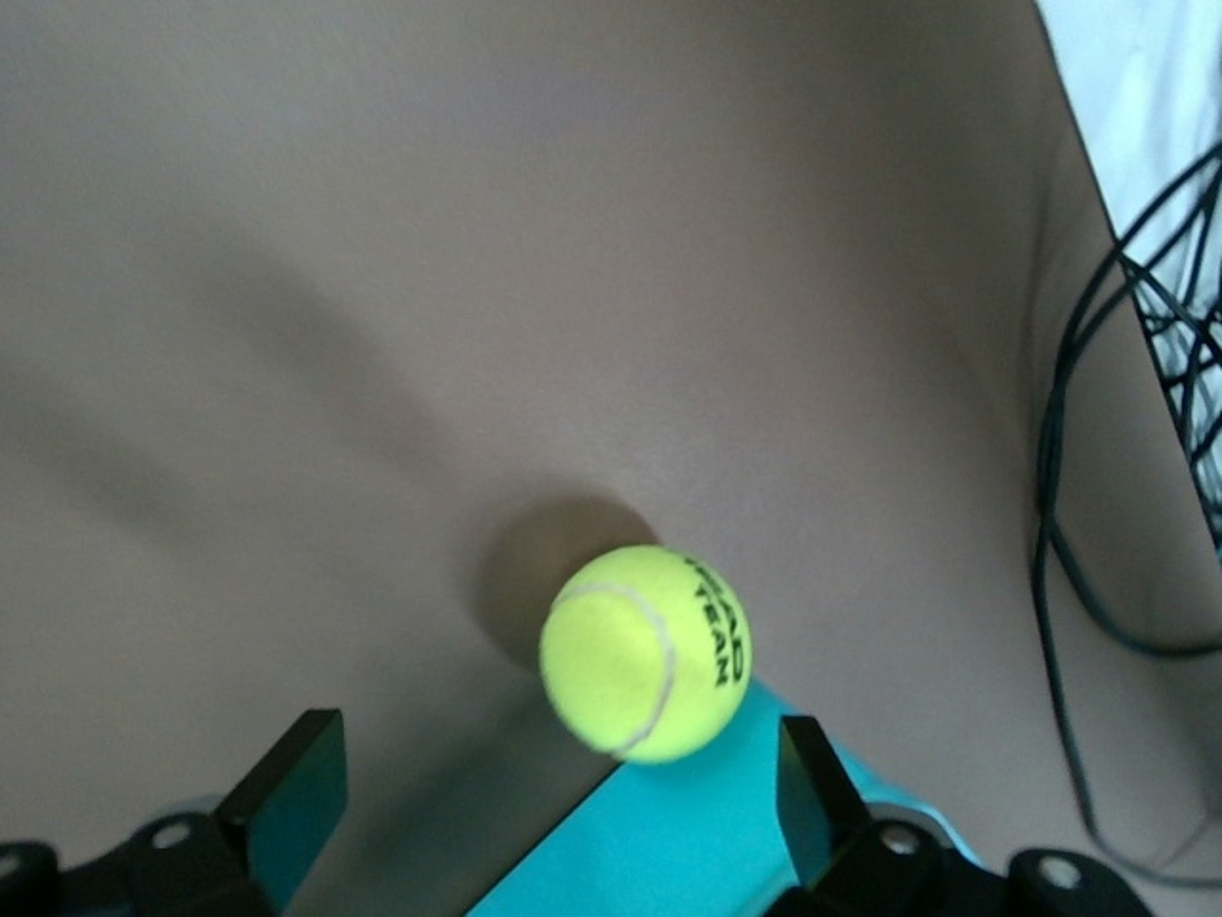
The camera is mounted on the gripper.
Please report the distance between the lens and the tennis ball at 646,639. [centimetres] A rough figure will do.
22 centimetres
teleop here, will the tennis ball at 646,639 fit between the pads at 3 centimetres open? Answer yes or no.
no
